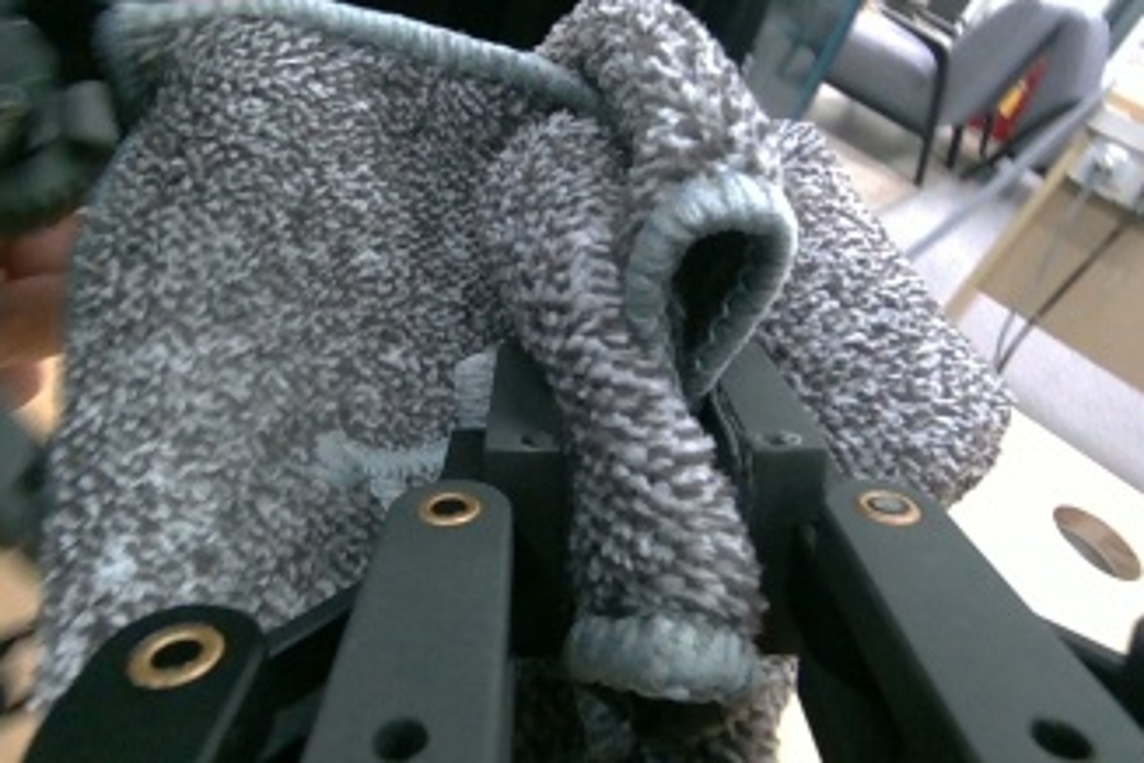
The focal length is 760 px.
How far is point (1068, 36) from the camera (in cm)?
269.9
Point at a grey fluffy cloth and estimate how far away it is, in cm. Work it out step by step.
Position in the image: (397, 194)
Edges: (73, 317), (1005, 421)
Size in pixels = √((1005 - 73)² + (421 - 317)²) = 938 px
Real size ≈ 11.5 cm
Distance = focal length × real size / size in pixels = 760 × 11.5 / 938 = 9.3 cm
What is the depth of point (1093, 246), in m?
1.345
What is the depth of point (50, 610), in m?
0.081
